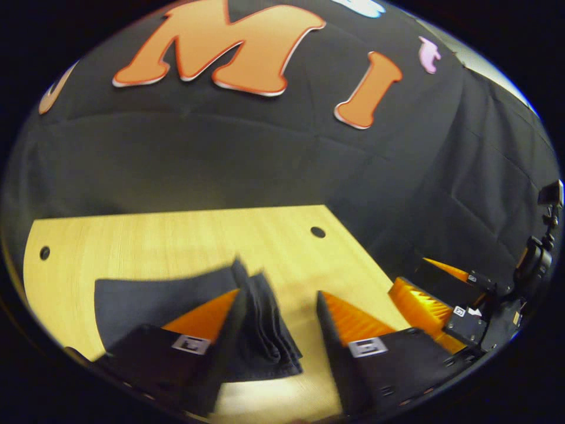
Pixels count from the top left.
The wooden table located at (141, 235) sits 391 mm from the camera.
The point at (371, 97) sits 328 mm from the camera.
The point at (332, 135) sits 398 mm from the camera.
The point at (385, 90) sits 312 mm from the camera.
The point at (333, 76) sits 272 mm from the camera.
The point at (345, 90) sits 307 mm from the camera.
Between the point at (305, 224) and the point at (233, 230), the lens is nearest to the point at (233, 230).
